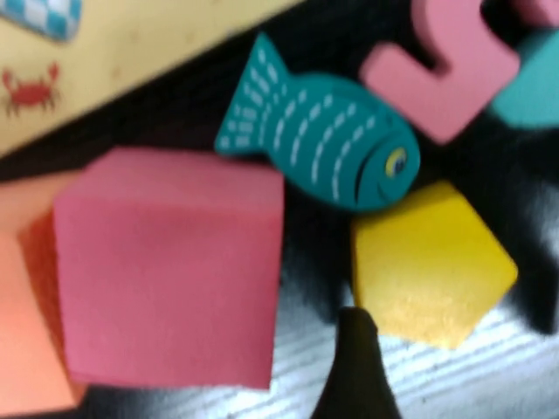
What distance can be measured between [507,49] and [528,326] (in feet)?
0.218

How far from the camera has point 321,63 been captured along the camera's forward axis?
0.112 metres

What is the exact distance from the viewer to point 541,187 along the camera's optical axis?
0.121 meters

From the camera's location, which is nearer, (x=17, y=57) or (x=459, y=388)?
(x=17, y=57)

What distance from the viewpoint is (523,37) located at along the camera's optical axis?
11.1 centimetres

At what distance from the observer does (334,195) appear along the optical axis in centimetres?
11.0

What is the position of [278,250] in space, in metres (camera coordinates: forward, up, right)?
(0.092, -0.006, -0.001)

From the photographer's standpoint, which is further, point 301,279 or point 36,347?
point 301,279

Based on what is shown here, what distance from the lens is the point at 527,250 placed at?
125 millimetres

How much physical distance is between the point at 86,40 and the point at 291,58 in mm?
43

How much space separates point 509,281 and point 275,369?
0.059 m

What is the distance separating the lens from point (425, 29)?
107 mm

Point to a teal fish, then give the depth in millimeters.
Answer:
(328,140), 106 millimeters

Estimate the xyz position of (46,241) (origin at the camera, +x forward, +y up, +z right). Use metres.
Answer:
(0.096, -0.005, -0.042)

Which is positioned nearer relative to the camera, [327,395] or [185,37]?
[327,395]

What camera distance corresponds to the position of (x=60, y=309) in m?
0.099

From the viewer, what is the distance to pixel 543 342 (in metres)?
0.132

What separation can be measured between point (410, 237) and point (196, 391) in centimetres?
6.8
